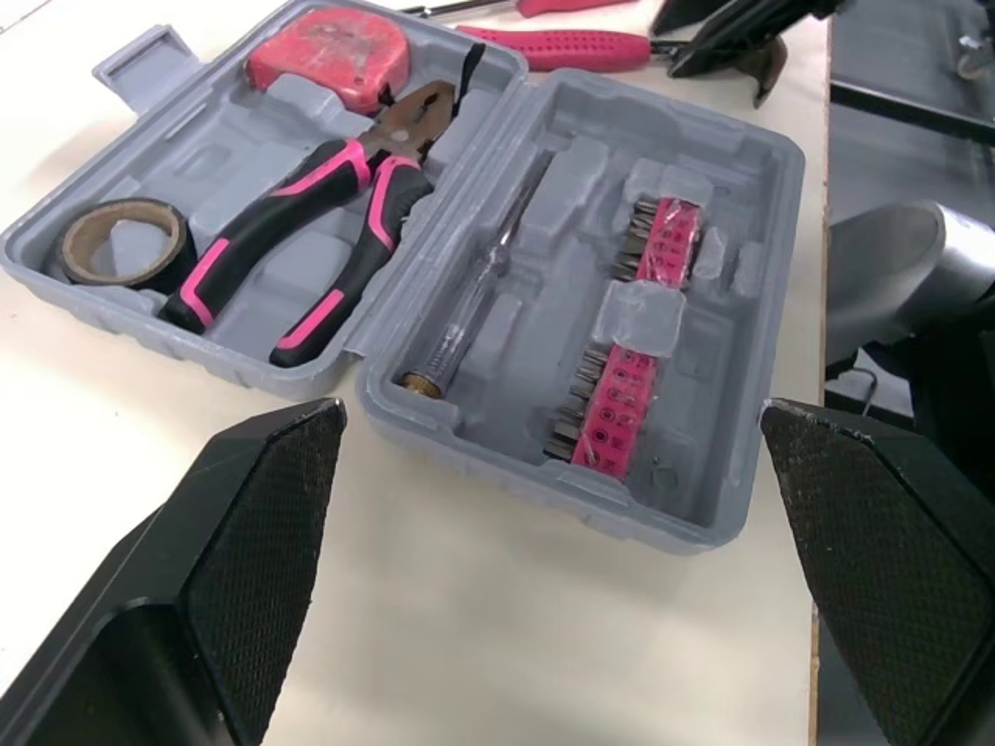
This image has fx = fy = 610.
Does the tape roll come in wider than 0.9 inches? yep
Toward which side of the image, left or right, must the tape roll move to be horizontally centred? right
What 3D move in camera directions (left/right, up/down, forward/back) takes the grey plastic tool case at column 212, row 140 to the position of the tape roll at column 84, row 233? left 1.2 inches, down 1.8 inches, back 1.3 inches
